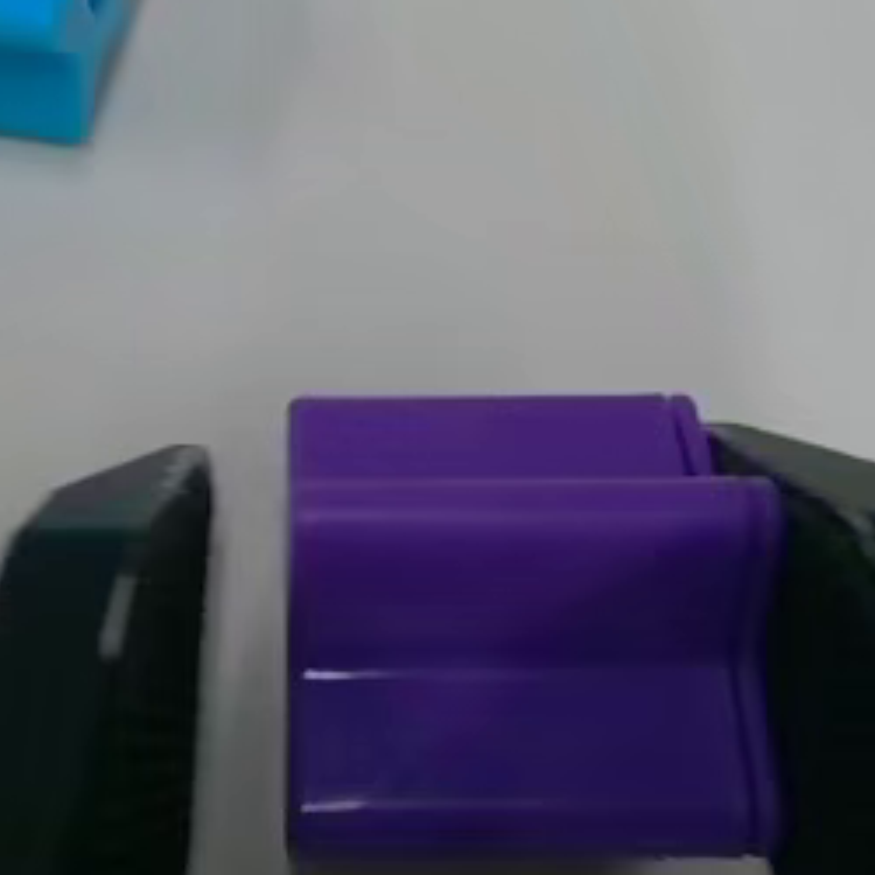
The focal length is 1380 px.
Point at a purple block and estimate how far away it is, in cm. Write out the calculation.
Pixel: (523, 579)
Edge pixels: (292, 626), (761, 626)
Span in pixels = 761 - 292 = 469 px
Actual span: about 2.9 cm
Distance = focal length * actual span / span in pixels = 1380 * 2.9 / 469 = 8.5 cm
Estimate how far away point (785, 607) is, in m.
0.08
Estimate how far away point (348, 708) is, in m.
0.08
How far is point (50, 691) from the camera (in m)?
0.07
